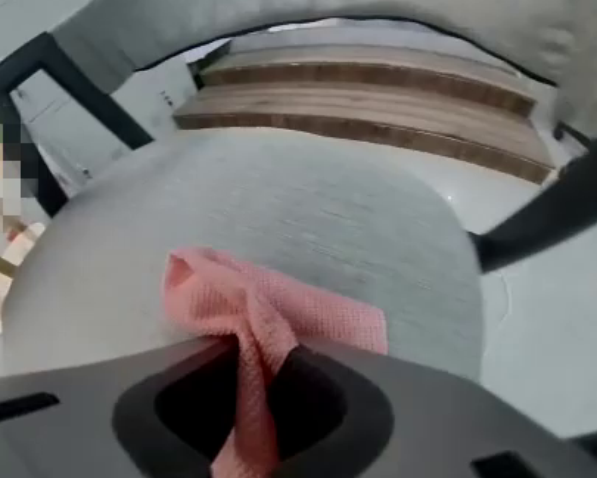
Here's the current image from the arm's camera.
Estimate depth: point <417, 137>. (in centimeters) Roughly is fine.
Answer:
74 cm
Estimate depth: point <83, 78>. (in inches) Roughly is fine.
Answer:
6 in
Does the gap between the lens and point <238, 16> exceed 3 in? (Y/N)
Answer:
Y
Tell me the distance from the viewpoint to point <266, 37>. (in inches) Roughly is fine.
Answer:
43 in
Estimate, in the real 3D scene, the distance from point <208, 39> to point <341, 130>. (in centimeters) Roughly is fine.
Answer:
71 cm
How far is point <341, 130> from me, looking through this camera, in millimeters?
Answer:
826 mm
